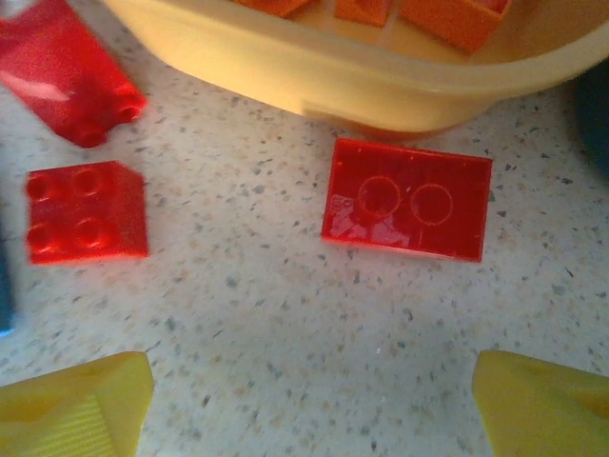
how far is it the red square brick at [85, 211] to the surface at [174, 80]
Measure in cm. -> 6.2 centimeters.
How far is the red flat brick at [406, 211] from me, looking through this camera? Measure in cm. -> 11.2 centimeters.
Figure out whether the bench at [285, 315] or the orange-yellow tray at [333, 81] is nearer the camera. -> The orange-yellow tray.
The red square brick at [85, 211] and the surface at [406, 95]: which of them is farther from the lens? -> The red square brick at [85, 211].
